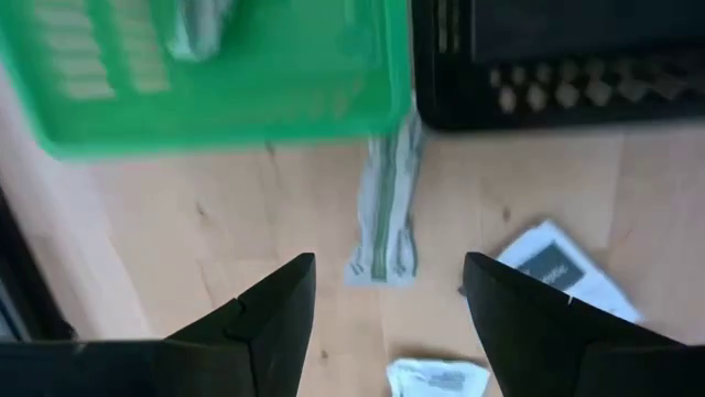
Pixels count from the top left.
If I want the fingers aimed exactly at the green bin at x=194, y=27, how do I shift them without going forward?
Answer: left: 6.7 cm, up: 7.1 cm
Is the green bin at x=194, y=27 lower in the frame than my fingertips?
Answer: no
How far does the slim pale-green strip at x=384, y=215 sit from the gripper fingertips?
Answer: 4.1 cm
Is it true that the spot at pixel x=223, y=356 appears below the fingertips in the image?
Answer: yes
